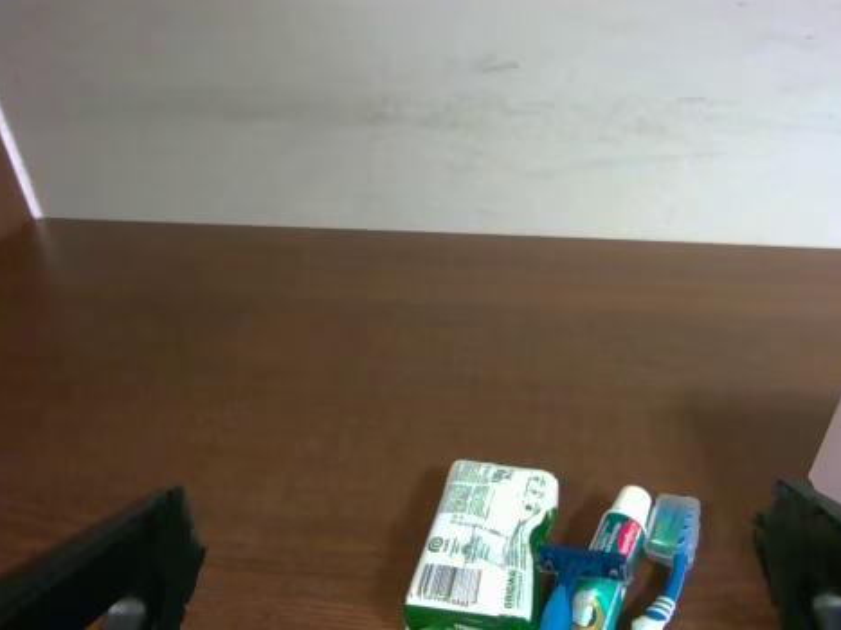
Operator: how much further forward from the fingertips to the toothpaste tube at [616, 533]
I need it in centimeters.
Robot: Approximately 12.8 centimeters.
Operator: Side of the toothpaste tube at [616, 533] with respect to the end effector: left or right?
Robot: Right.
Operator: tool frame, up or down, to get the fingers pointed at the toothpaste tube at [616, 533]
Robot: Down.
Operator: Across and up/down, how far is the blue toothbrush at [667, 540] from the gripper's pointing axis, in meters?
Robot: Right: 0.088 meters, down: 0.150 meters.
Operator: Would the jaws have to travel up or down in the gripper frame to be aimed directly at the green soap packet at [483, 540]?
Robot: Down.
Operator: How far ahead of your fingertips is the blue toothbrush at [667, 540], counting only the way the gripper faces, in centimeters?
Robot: Approximately 13.0 centimeters.
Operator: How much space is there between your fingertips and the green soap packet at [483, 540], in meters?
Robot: Approximately 0.174 meters.
